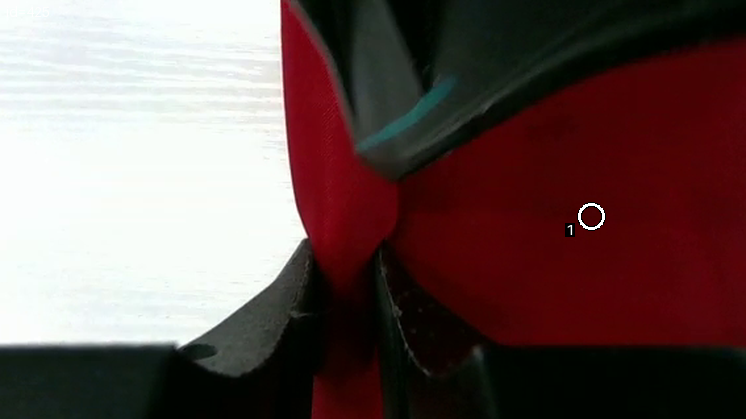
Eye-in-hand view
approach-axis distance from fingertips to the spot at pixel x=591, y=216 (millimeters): 8
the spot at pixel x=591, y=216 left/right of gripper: right
